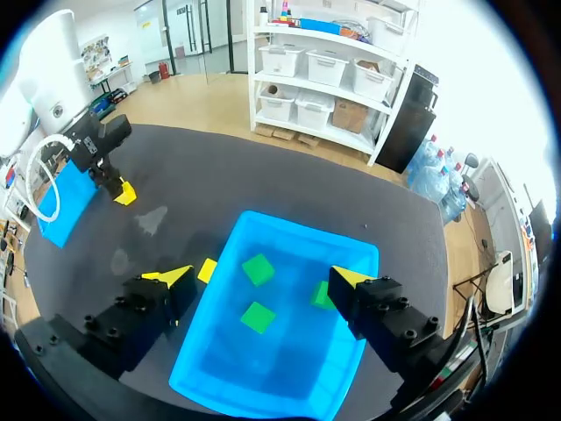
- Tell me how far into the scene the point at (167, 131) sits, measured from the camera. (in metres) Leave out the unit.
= 0.439
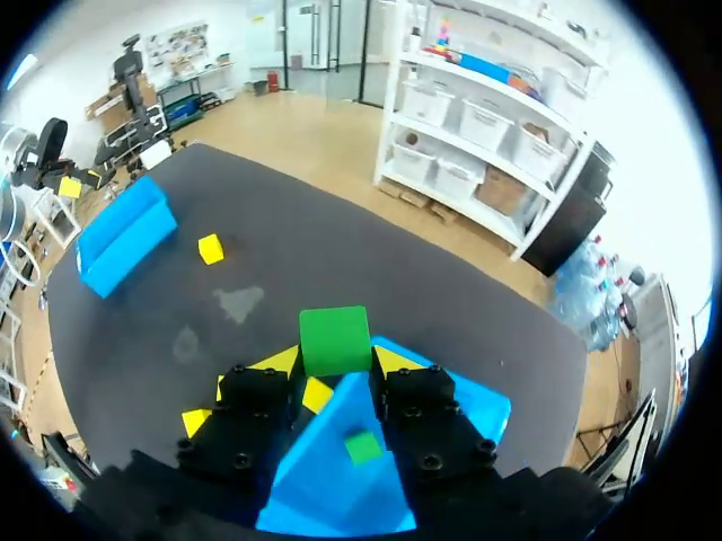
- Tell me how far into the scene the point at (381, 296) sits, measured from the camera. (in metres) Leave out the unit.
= 0.313
